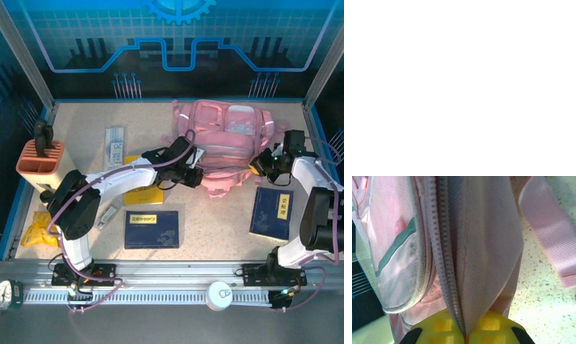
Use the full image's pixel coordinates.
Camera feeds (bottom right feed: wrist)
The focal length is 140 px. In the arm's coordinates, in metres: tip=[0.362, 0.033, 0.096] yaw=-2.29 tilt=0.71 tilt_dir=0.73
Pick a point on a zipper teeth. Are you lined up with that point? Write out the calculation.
Zipper teeth: at (443, 264)
Going straight down, the gripper lands at: (515, 270)
Offset right in the picture ≈ 0.002 m
Offset up in the picture ≈ 0.042 m
Picture right, in the arm's axes = (cos(yaw), sin(yaw)) = (cos(-2.29), sin(-2.29)) = (-0.659, -0.752)
Picture up, in the arm's axes = (-sin(yaw), cos(yaw)) = (0.752, -0.659)
Move = offset right * picture right + offset up * picture up = 0.002 * (-0.659, -0.752) + 0.042 * (0.752, -0.659) = (0.030, -0.029) m
New position = tip + move = (0.362, 0.033) + (0.030, -0.029) = (0.392, 0.004) m
Distance to move = sqrt(0.030^2 + (-0.029)^2) = 0.042 m
Lined up (within 0.02 m)? 0.042 >= 0.02, so no
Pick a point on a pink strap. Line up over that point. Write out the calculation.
Pink strap: at (548, 235)
Going straight down, the gripper lands at: (515, 270)
Offset right in the picture ≈ 0.025 m
Offset up in the picture ≈ 0.042 m
Picture right, in the arm's axes = (cos(yaw), sin(yaw)) = (cos(-2.29), sin(-2.29)) = (-0.659, -0.752)
Picture up, in the arm's axes = (-sin(yaw), cos(yaw)) = (0.752, -0.659)
Move = offset right * picture right + offset up * picture up = 0.025 * (-0.659, -0.752) + 0.042 * (0.752, -0.659) = (0.015, -0.046) m
New position = tip + move = (0.362, 0.033) + (0.015, -0.046) = (0.377, -0.013) m
Distance to move = sqrt(0.015^2 + (-0.046)^2) = 0.048 m
Lined up before the move (within 0.02 m)? 0.048 >= 0.02, so no
